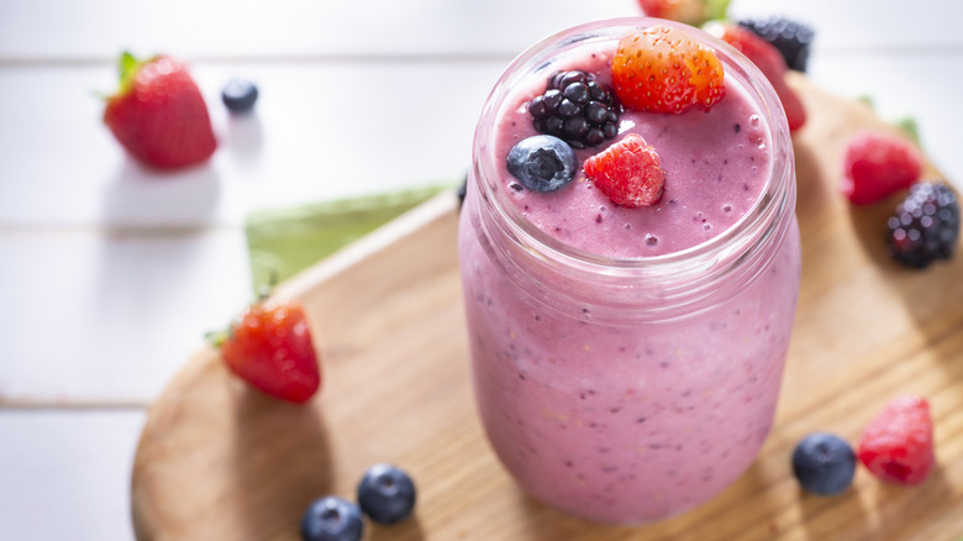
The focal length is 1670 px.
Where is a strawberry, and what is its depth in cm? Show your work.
Location: (159, 114)
Opposite edges: (121, 57), (194, 163)
Span in the image = √((194 − 121)² + (163 − 57)²) = 129 px
Real span ≈ 4.8 cm
Distance = focal length × real span ÷ span in the image = 1670 × 4.8 ÷ 129 = 62.1 cm
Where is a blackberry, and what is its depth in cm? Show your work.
Location: (577, 109)
Opposite edges: (533, 99), (617, 120)
Span in the image = √((617 − 533)² + (120 − 99)²) = 87 px
Real span ≈ 2.1 cm
Distance = focal length × real span ÷ span in the image = 1670 × 2.1 ÷ 87 = 40.3 cm
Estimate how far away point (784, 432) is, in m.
0.514
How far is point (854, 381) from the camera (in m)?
0.521
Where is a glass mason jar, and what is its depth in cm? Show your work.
Location: (629, 326)
Opposite edges: (621, 22), (629, 523)
Span in the image = √((629 − 621)² + (523 − 22)²) = 501 px
Real span ≈ 12.6 cm
Distance = focal length × real span ÷ span in the image = 1670 × 12.6 ÷ 501 = 42.0 cm
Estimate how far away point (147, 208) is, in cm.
63.8
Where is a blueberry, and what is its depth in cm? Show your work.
Location: (824, 463)
Opposite edges: (799, 444), (850, 484)
Span in the image = √((850 − 799)² + (484 − 444)²) = 65 px
Real span ≈ 1.9 cm
Distance = focal length × real span ÷ span in the image = 1670 × 1.9 ÷ 65 = 48.8 cm
